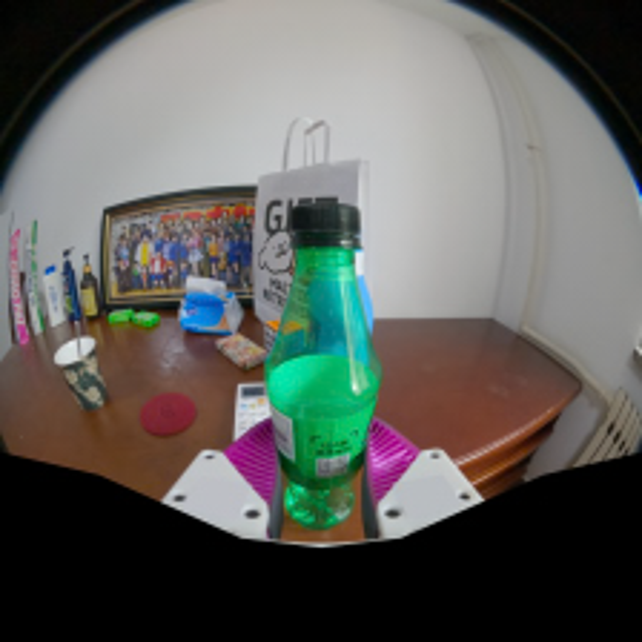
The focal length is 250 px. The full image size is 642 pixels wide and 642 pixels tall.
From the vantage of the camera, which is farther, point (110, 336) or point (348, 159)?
point (348, 159)

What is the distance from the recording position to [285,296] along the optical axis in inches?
20.23

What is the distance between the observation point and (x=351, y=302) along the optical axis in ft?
0.309

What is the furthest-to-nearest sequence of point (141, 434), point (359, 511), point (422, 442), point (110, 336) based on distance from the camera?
point (110, 336) > point (422, 442) > point (141, 434) > point (359, 511)

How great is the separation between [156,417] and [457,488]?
358 millimetres

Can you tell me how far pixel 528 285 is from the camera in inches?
30.84

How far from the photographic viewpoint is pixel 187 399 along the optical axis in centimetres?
32.1

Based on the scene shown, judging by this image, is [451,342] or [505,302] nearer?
[451,342]

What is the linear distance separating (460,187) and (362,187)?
2.308 ft

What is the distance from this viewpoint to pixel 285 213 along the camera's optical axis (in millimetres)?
472

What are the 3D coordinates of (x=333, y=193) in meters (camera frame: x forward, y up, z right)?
(0.369, 0.204, 0.020)

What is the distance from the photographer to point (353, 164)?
12.79 inches

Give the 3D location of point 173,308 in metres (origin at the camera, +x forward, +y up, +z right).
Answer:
(0.662, 0.036, -0.446)

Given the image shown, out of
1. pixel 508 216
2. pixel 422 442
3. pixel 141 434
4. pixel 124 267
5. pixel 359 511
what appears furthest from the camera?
pixel 508 216

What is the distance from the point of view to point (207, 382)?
0.371 m

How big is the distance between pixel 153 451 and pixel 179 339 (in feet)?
1.060

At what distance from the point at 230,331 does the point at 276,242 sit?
0.219m

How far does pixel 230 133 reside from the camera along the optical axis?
57.9 cm

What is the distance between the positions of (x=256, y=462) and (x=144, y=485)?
0.214 m

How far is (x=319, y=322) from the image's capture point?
9.2cm

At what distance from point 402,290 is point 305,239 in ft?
2.715

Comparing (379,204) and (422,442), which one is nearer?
(422,442)

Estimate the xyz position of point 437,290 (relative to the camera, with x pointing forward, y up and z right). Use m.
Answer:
(0.885, 0.112, 0.442)
